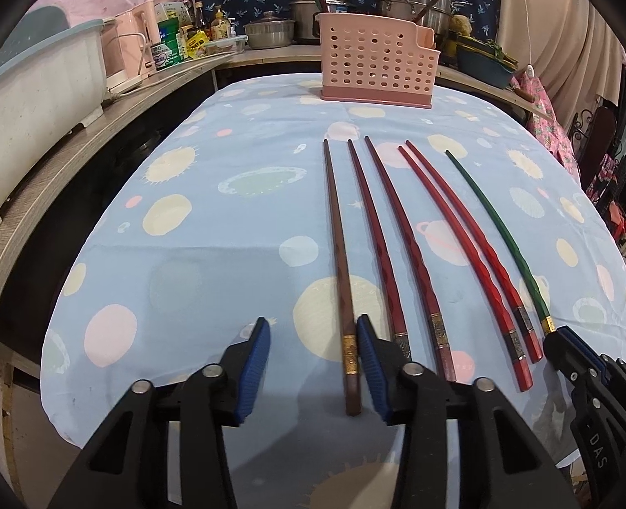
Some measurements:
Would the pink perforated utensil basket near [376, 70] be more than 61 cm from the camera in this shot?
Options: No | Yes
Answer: No
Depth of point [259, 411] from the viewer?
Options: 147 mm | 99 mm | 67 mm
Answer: 99 mm
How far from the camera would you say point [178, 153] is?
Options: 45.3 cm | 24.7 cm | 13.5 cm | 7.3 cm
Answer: 24.7 cm
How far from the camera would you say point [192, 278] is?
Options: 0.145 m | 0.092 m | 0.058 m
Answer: 0.145 m
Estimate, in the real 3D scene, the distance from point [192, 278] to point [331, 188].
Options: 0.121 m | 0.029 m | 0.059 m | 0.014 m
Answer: 0.121 m
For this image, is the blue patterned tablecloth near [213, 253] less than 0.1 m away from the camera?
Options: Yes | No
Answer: No
